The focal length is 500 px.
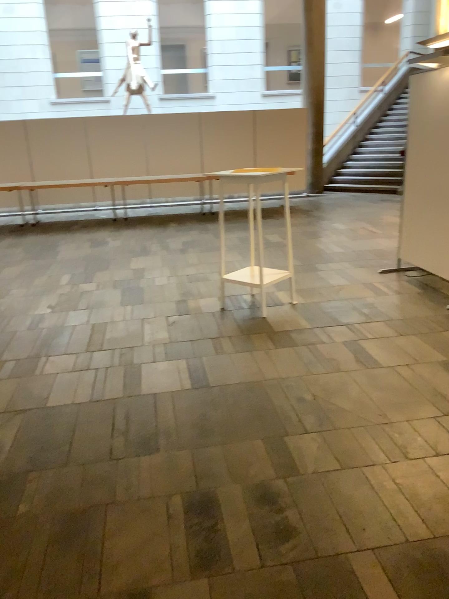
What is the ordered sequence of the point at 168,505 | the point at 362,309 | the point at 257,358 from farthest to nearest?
the point at 362,309 > the point at 257,358 > the point at 168,505

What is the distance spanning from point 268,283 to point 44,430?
9.23ft

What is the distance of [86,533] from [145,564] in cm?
30

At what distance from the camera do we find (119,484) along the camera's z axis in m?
2.25

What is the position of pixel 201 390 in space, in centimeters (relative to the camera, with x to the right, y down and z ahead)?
(-15, 57, 303)

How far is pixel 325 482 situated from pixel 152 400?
117 cm

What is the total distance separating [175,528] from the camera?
6.51ft

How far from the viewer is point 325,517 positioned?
79.0 inches

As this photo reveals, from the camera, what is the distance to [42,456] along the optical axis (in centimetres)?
247

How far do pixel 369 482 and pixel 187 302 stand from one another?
277cm

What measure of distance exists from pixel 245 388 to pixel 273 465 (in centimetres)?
75

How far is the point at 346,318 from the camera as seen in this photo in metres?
4.07

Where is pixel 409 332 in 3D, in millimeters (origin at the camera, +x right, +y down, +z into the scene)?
(1378, 259, 3738)

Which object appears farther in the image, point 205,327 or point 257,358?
point 205,327

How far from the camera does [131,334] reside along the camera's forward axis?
3.97 metres

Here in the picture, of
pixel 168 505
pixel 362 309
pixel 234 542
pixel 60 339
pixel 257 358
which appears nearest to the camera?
pixel 234 542

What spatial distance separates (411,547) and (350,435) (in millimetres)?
718

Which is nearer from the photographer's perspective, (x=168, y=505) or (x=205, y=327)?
(x=168, y=505)

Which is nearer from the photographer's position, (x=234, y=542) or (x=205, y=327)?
(x=234, y=542)

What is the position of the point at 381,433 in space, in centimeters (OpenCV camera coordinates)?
(79, 68, 253)

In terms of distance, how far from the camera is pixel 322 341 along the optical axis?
3.65 m

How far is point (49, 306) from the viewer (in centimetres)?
470

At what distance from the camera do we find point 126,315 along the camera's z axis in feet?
14.4
